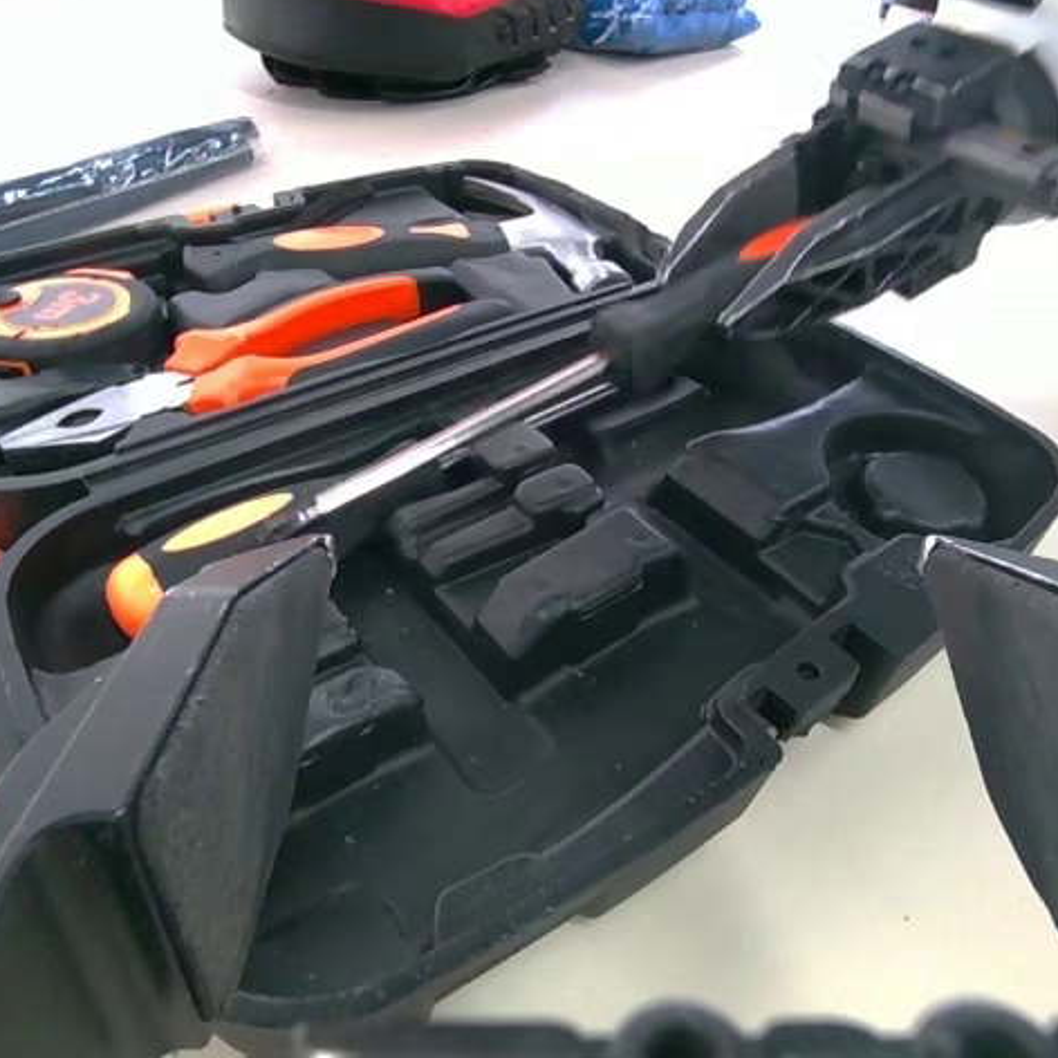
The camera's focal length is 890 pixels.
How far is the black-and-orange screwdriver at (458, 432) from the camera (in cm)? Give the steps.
Physical size ≈ 16.7 cm
Opposite edges: (108, 608), (736, 294)
Size in the image = √((736 - 108)² + (608 - 294)²) = 702 px
Distance from the camera = focal length · physical size / size in the image = 890 · 16.7 / 702 = 21.2 cm
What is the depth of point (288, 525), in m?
0.202
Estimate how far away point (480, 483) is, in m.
0.225
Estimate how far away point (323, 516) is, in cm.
20.6
